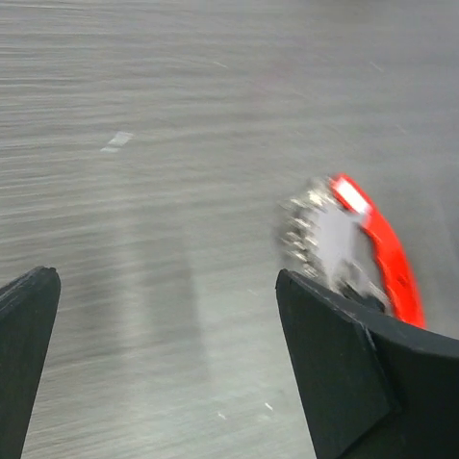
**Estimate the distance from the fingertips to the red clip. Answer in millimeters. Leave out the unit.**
228

